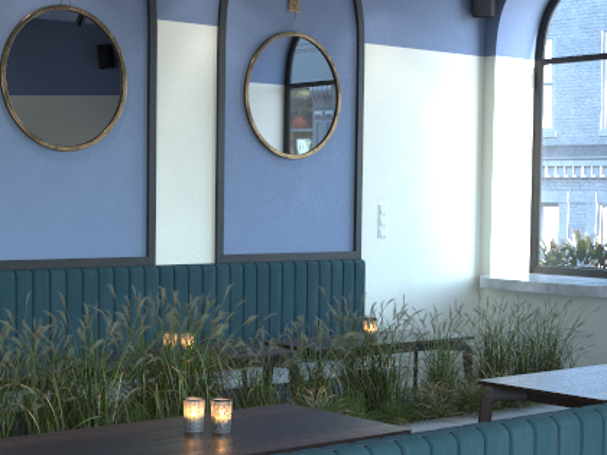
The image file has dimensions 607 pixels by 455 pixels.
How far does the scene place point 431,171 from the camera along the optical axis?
9655 millimetres

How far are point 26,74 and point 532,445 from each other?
4.53 meters

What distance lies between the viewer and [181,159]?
26.7 feet

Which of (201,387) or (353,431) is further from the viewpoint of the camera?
(201,387)

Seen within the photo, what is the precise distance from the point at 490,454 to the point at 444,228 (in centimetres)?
619

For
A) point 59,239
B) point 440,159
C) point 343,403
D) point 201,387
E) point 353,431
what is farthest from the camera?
point 440,159

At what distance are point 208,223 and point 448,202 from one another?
2.28 metres

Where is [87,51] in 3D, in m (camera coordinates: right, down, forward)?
(-1.29, -1.05, 7.64)

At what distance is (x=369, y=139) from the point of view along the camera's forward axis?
9.22 m

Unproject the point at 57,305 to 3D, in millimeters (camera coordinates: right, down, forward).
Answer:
(-1449, 459, 7464)

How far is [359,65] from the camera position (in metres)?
9.09

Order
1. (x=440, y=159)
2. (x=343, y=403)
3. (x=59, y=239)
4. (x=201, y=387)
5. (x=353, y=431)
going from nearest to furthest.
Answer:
(x=353, y=431)
(x=201, y=387)
(x=343, y=403)
(x=59, y=239)
(x=440, y=159)

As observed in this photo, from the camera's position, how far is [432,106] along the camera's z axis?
9645 mm

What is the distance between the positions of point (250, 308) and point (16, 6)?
2.48 metres

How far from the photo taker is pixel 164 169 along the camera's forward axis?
26.4 ft

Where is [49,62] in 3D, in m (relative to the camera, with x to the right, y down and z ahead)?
(-1.48, -0.96, 7.47)

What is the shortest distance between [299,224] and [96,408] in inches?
146

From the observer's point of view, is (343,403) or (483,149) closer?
(343,403)

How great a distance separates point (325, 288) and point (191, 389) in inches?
126

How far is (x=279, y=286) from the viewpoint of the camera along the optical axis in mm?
8598

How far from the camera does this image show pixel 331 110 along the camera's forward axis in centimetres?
895

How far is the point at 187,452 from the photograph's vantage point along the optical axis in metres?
4.17
